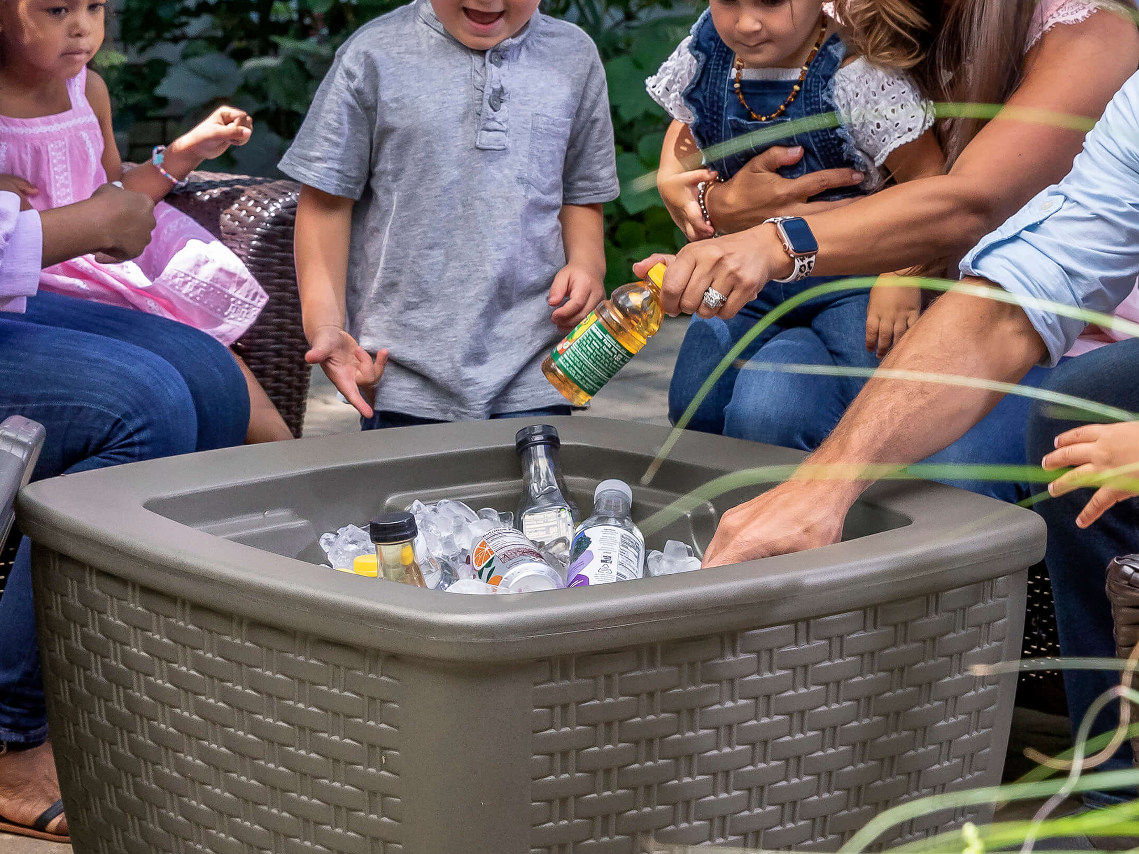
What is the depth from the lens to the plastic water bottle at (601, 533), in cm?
192.2
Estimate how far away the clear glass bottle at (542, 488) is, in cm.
205.3
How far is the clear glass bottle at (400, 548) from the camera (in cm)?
191.2
